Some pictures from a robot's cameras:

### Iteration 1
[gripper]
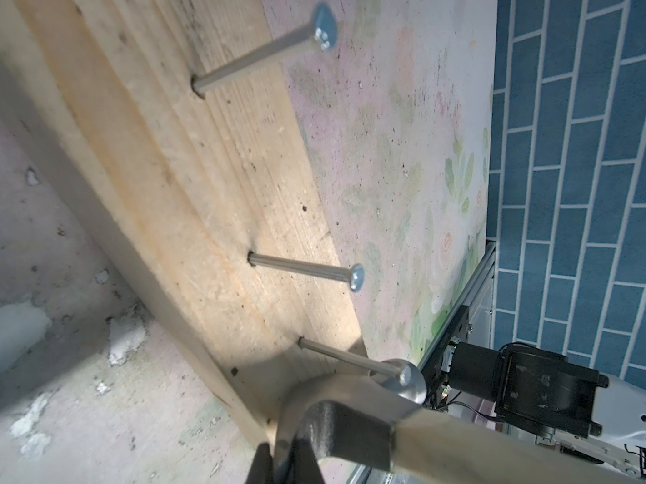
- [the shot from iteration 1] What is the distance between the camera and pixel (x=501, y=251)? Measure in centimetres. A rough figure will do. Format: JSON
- {"estimate_cm": 67}
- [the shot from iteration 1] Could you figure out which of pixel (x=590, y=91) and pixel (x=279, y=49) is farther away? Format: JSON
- {"estimate": "pixel (x=590, y=91)"}

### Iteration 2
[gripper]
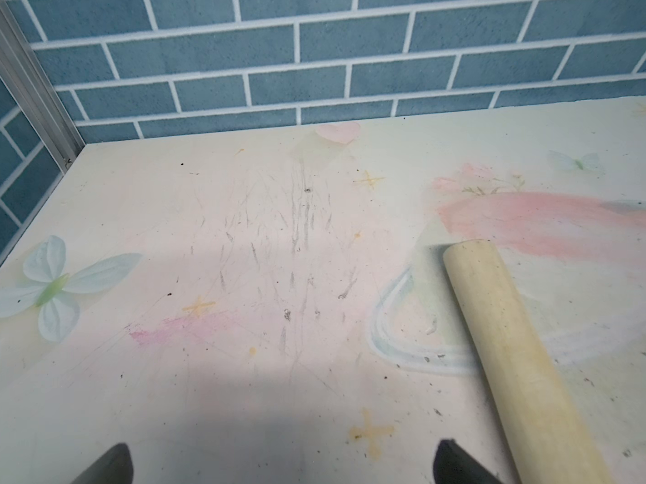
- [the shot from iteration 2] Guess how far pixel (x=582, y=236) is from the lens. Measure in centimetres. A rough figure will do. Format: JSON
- {"estimate_cm": 26}
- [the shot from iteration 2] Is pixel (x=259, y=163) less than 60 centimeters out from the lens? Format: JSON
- {"estimate": true}

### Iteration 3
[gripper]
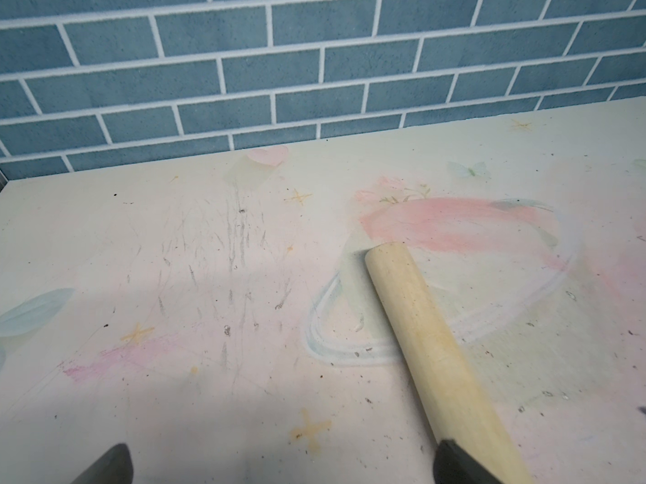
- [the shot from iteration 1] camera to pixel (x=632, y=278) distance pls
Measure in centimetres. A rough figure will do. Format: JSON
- {"estimate_cm": 57}
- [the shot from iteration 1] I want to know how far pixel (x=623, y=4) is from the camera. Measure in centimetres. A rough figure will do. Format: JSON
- {"estimate_cm": 48}
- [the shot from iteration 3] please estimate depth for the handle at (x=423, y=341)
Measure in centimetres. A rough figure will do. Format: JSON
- {"estimate_cm": 19}
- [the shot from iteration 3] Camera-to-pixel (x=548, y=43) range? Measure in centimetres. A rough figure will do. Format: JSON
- {"estimate_cm": 48}
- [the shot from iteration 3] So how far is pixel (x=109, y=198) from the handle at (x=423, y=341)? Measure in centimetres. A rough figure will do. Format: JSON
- {"estimate_cm": 33}
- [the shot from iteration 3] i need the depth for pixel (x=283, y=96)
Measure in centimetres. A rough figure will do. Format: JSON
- {"estimate_cm": 39}
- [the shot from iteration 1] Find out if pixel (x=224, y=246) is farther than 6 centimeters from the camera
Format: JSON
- {"estimate": true}
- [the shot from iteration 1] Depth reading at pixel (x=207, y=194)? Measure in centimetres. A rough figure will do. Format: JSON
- {"estimate_cm": 9}
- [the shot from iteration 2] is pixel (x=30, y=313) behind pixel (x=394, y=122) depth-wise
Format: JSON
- {"estimate": false}
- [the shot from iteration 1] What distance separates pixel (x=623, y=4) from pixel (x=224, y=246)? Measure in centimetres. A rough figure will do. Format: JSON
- {"estimate_cm": 63}
